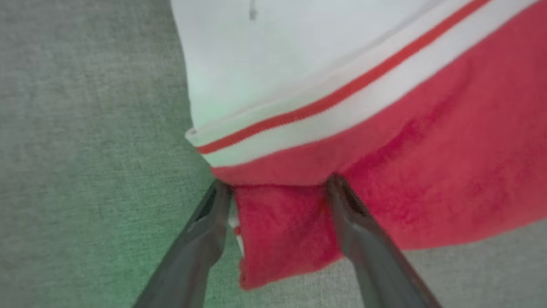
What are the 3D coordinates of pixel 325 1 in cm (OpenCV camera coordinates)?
(1.7, -5.2, 8.5)

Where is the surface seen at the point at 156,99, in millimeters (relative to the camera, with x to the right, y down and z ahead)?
(-40, -19, 89)

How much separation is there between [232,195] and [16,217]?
0.256 feet

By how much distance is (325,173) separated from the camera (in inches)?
3.86

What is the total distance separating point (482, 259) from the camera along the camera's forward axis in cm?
11.8

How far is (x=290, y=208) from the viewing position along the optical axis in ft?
0.317

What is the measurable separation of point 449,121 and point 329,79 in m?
0.054

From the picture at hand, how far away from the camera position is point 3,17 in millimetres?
83

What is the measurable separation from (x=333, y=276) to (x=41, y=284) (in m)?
0.111

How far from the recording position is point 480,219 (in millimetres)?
112

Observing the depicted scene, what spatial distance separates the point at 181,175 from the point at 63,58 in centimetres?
5.6

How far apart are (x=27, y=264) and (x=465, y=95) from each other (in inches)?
7.10

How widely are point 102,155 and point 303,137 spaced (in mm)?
70

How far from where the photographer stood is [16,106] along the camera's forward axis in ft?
0.285

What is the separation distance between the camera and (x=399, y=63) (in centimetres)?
9.2

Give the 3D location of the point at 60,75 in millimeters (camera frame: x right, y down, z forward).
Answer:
(-72, -26, 86)

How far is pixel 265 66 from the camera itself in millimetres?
88

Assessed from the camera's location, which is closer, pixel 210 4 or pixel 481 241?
pixel 210 4

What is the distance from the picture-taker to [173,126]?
0.090m
